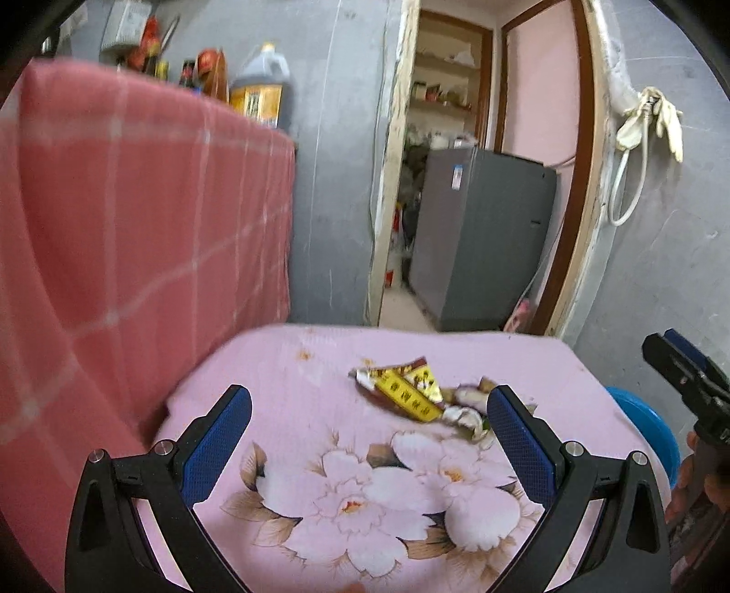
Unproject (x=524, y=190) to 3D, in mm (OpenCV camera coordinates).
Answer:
(676, -503, 989)

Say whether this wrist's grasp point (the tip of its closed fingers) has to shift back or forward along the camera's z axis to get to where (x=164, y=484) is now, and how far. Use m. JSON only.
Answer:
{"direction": "back", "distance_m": 0.085}

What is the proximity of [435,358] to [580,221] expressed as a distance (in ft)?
2.876

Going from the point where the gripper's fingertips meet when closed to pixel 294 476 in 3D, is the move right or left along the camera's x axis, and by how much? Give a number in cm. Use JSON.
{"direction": "left", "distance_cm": 4.4}

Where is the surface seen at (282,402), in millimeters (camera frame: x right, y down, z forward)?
(-66, 74, 205)

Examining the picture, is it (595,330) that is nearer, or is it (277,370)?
(277,370)

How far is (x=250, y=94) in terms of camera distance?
41.5 centimetres

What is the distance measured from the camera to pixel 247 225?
325mm

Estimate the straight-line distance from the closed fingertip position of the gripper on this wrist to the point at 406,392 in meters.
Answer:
0.086

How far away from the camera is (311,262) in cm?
68.8

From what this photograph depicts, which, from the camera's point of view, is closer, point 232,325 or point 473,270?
point 232,325

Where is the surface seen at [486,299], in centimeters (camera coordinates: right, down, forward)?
(55.6, -3.8, 122.2)

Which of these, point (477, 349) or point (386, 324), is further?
point (386, 324)

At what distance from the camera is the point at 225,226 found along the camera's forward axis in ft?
0.838

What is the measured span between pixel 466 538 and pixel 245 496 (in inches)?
5.22

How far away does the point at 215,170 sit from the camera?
199 mm

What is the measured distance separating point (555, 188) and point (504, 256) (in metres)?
0.434

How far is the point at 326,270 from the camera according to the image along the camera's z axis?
27.77 inches

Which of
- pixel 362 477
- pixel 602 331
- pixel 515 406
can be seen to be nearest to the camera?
pixel 515 406

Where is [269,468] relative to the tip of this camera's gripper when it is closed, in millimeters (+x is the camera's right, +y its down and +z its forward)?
(-60, 65, 16)

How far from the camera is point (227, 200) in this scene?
247mm

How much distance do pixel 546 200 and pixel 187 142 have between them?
1339 mm

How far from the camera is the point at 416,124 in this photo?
161.8 centimetres

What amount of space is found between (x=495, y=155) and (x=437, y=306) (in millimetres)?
721

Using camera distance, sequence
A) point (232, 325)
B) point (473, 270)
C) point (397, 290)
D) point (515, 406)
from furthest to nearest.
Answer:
point (397, 290), point (473, 270), point (232, 325), point (515, 406)

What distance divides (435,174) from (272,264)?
1064 mm

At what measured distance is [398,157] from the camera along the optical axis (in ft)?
1.956
